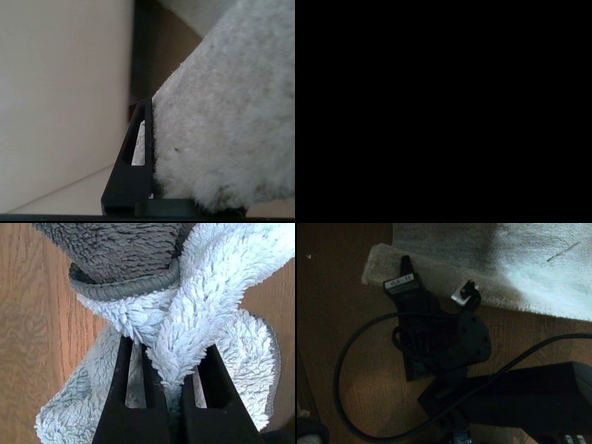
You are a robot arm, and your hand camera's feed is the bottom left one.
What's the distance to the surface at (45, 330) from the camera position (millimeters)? 510 millimeters.
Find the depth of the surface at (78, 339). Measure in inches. 20.4 inches.
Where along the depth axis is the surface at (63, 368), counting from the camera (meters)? 0.543 meters.
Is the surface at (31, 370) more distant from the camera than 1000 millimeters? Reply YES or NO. NO.
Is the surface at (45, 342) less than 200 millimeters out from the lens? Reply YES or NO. NO.
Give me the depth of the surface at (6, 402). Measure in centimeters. 57.3 centimeters.
